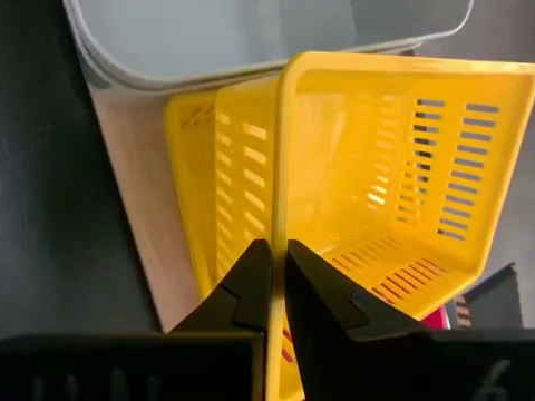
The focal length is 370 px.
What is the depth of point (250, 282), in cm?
7.7
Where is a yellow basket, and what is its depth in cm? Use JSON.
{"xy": [347, 155], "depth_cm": 23.1}
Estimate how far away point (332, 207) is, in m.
0.232
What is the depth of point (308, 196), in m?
0.219
